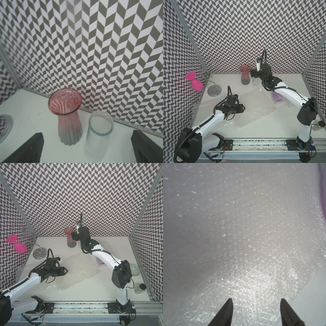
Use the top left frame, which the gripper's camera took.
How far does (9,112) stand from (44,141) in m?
0.254

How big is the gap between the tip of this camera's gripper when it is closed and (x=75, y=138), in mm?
298

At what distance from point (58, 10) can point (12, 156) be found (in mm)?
361

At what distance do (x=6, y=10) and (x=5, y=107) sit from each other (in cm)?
43.0

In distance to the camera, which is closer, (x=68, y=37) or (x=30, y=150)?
(x=30, y=150)

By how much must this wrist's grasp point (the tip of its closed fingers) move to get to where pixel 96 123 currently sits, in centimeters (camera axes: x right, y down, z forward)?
(4.2, 5.0, 14.5)

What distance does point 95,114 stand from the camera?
25.2cm

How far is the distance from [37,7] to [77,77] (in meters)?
0.283

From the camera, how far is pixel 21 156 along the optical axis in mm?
61

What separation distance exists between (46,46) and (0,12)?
0.747 ft

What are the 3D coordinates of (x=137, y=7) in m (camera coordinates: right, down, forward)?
(0.142, -0.176, 0.243)

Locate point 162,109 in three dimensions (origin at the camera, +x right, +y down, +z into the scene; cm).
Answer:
(33.2, 10.8, 38.1)

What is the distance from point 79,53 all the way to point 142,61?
218mm

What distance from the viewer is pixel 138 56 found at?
12.08 inches

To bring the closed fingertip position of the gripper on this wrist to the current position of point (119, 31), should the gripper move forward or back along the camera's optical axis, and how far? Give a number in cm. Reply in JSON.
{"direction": "forward", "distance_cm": 19.1}

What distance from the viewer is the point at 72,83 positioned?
46.2cm

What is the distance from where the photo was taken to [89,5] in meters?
0.272

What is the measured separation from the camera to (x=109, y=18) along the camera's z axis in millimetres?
273

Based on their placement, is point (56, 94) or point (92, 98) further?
point (92, 98)

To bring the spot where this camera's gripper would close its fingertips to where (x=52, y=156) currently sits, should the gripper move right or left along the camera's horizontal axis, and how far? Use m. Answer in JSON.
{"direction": "left", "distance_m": 0.110}

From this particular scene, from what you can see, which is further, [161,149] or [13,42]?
[13,42]

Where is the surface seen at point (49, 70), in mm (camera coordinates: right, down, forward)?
(-163, -52, 464)

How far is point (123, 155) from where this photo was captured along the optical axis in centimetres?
35.8

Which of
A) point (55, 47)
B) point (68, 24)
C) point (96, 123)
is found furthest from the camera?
point (55, 47)

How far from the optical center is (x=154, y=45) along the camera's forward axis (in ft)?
0.906

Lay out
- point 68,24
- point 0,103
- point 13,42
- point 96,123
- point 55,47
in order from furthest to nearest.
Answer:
point 0,103
point 13,42
point 55,47
point 68,24
point 96,123

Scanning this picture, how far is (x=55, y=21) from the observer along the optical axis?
12.79 inches
